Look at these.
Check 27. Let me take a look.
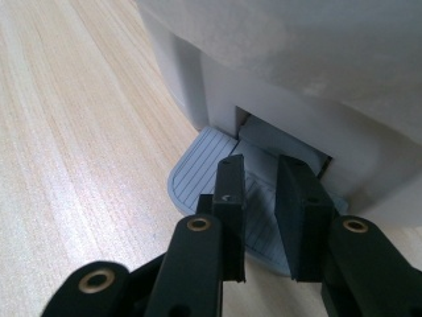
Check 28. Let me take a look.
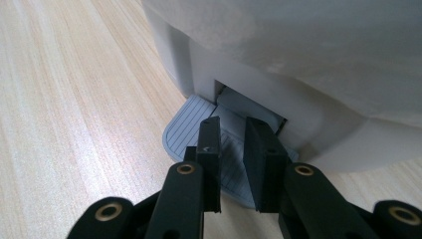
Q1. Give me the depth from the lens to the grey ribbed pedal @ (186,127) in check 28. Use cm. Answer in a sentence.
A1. The grey ribbed pedal @ (186,127) in check 28 has a depth from the camera of 9.9 cm.

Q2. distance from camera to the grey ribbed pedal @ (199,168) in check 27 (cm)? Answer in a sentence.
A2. The z-distance from the camera to the grey ribbed pedal @ (199,168) in check 27 is 10.0 cm.

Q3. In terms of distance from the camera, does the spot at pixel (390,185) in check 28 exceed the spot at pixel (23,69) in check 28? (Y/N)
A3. N

